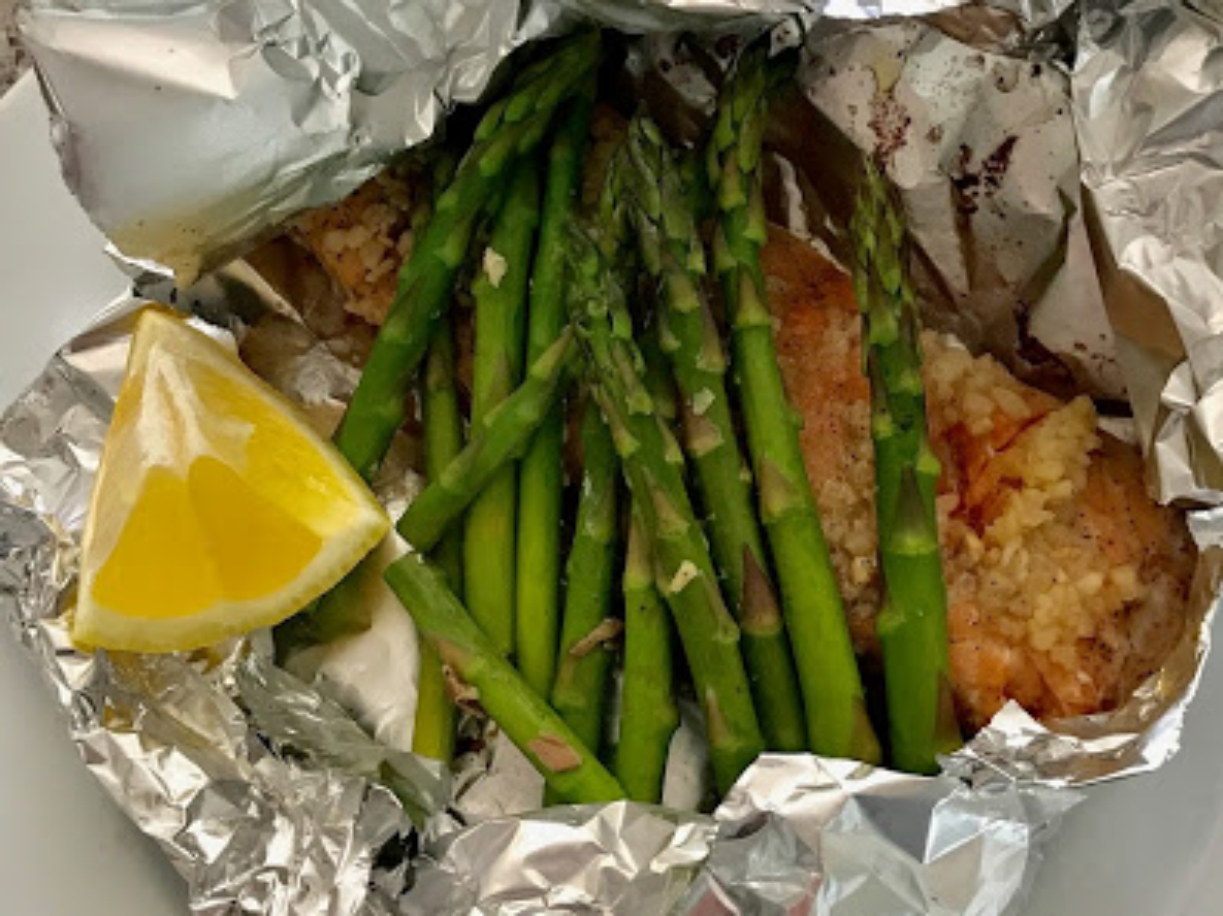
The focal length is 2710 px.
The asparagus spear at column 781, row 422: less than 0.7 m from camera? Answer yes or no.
yes
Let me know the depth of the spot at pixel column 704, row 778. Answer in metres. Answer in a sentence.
From the viewpoint of this photo, the spot at pixel column 704, row 778 is 0.483 m away.
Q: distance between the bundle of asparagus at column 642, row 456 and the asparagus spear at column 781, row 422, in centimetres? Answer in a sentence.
The distance separating the bundle of asparagus at column 642, row 456 and the asparagus spear at column 781, row 422 is roughly 2.6 cm.
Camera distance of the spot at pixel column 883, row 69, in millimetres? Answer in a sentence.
From the lens, the spot at pixel column 883, row 69 is about 492 mm away.
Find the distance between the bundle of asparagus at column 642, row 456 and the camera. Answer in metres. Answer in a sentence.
Along the camera's viewing axis, the bundle of asparagus at column 642, row 456 is 0.470 m out.
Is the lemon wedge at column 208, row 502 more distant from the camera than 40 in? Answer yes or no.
no
